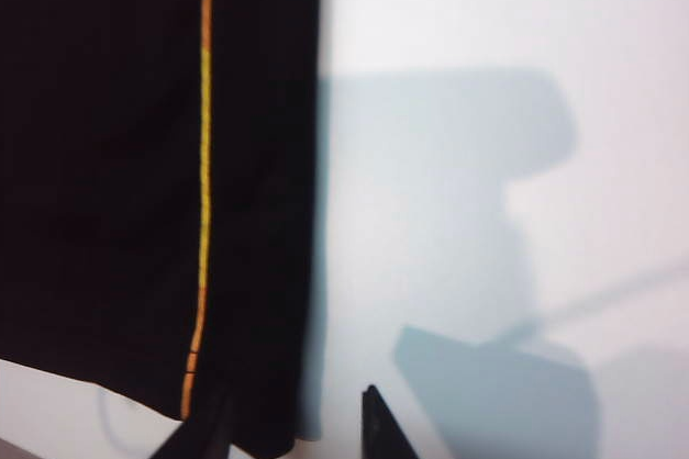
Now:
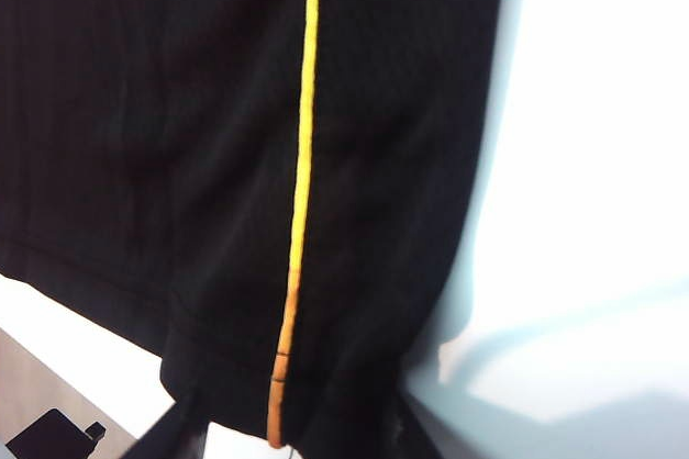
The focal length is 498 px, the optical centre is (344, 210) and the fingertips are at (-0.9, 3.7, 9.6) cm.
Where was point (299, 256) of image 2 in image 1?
[205, 277]
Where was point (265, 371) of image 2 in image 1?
[176, 368]
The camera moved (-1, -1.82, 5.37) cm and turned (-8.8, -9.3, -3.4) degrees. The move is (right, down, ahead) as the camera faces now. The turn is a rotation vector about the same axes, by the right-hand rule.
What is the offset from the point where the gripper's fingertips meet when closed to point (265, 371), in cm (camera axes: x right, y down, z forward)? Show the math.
In image 1: (176, 368)
Lens distortion: small
With the camera's turn undone = (176, 368) rotated by (8.8, 9.3, 3.4) degrees = (260, 275)
Shift in y = 275 - 371 = -96 px
Pixels from centre = 275 - 210 = 65 px
Depth = (focal length × move down - pixels from centre × move ahead) / shift = (498 × (-1.82) - 65 × 5.37) / (-96) = (-906.36 - 349.05) / (-96) = -1255.41 / (-96) = 13.1 cm
Right of the camera = (x - centre x) × depth / focal length = (265 - 344) × 13.1 / 498 = -2.1 cm
Down from the camera = (y - centre y) × depth / focal length = (371 - 210) × 13.1 / 498 = 4.2 cm
From the fingertips = (right, down, depth) - fingertips = (-2.1, 4.2, 13.1) - (-0.9, 3.7, 9.6) = (-1.2, 0.5, 3.5) cm
Between the fingers? no
